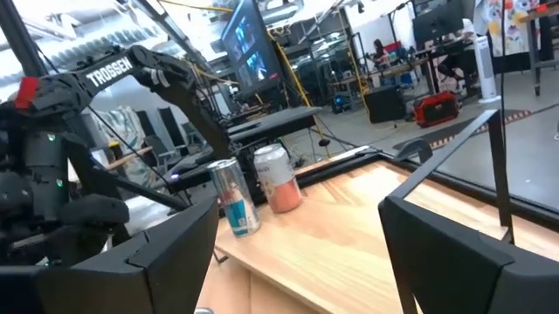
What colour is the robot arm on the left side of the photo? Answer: The robot arm is mostly black.
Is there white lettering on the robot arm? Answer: Yes, there is white lettering on the robot arm.
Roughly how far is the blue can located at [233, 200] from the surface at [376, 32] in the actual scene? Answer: 5.10 metres or so.
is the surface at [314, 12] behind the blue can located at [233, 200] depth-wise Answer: yes
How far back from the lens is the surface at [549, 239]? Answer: 0.33 metres, roughly.
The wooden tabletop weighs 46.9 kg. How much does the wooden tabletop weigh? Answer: The wooden tabletop weighs 46.9 kg.
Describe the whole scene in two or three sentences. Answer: Two drink cans stand close together on a light wooden tabletop, with a black robot arm to their left. Behind them is a busy indoor workspace with desks, screens, cables and equipment on a grey floor. The view is tilted, and dark gripper fingers show at the bottom edge.
